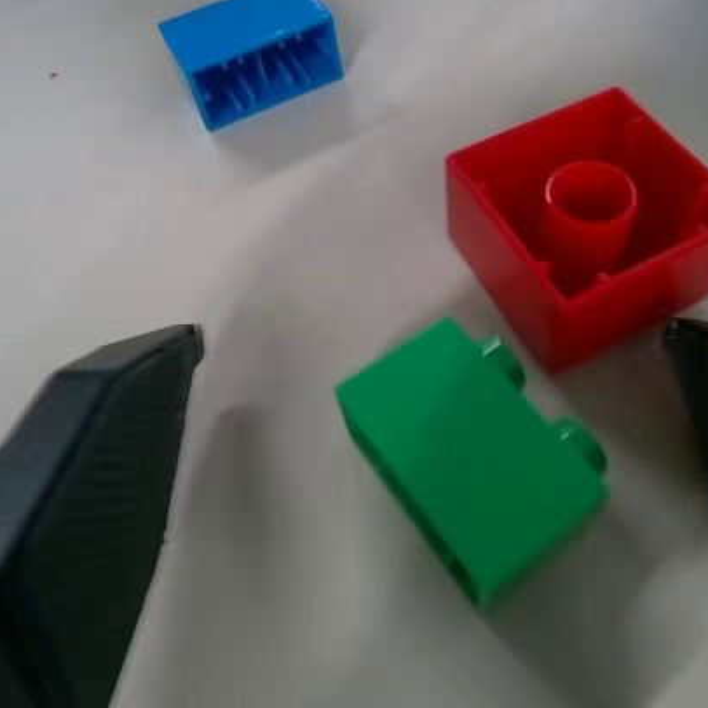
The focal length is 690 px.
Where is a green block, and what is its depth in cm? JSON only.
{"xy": [471, 456], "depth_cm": 8.6}
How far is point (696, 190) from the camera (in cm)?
10.1
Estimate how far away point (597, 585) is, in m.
0.091
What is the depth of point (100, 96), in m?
0.159
